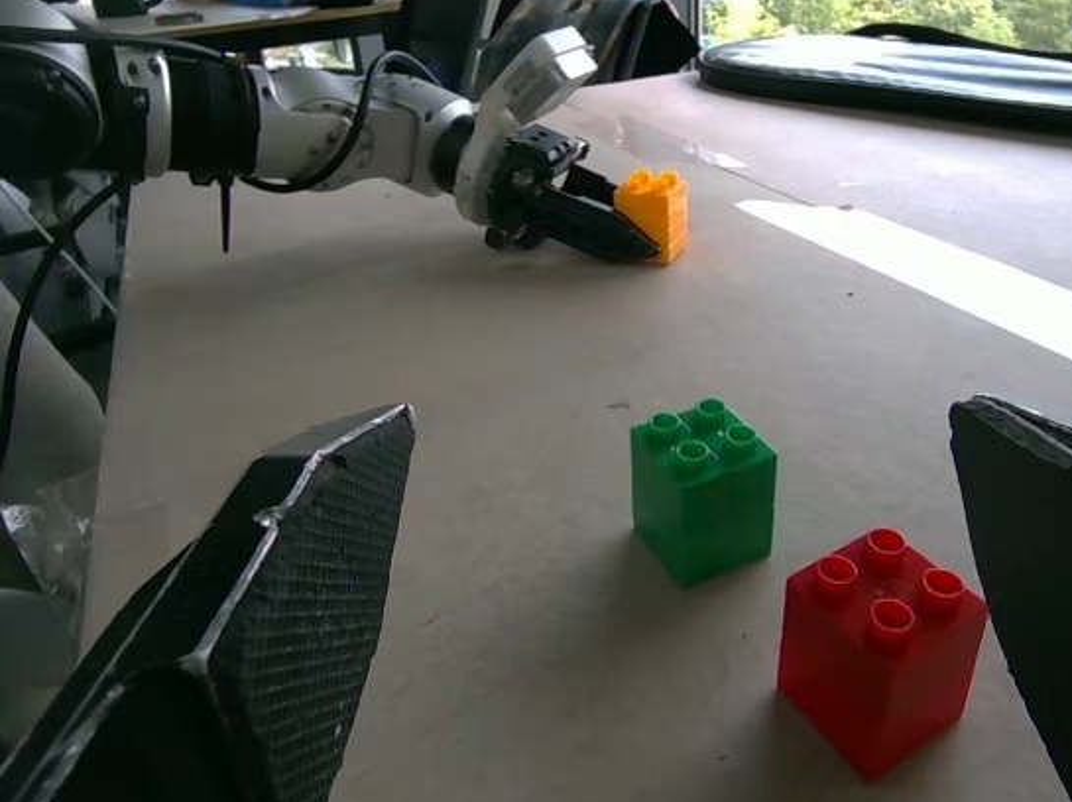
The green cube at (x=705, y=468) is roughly 0.04 m across.
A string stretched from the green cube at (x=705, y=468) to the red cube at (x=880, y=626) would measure 0.07 m.
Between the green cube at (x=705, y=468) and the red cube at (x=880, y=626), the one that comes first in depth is the red cube.
